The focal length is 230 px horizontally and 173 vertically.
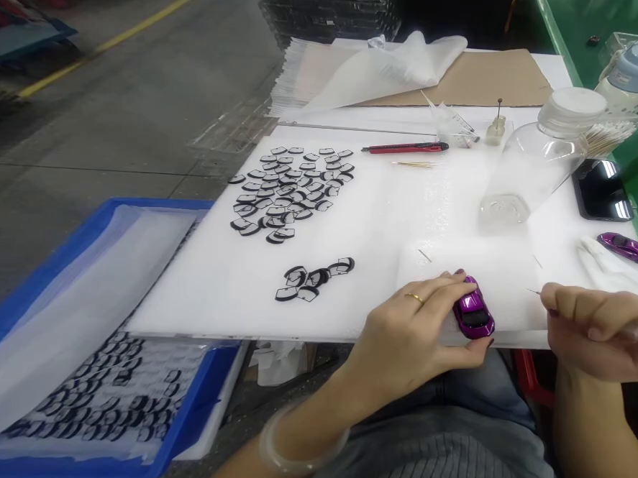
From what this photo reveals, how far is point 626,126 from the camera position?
0.17 metres

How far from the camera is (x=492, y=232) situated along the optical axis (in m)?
0.24

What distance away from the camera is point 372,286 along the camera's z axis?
0.866ft

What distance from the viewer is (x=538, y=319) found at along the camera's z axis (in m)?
0.15

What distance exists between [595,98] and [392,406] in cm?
49.1

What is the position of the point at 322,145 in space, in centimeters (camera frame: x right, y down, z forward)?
(0.8, -19.9, 42.2)

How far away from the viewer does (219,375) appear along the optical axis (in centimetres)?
51.4

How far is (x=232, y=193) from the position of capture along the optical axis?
0.42 metres

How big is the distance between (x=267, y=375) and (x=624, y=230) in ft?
3.28

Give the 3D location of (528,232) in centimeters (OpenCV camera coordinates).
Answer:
(25.1, -1.4, 21.7)

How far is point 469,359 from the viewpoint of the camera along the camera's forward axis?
5.53 inches

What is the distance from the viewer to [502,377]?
10.73 inches

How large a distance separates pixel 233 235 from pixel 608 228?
495mm

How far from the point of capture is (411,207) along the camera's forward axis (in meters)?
0.30

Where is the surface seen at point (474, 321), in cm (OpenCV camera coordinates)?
(11.9, 9.5, 15.9)
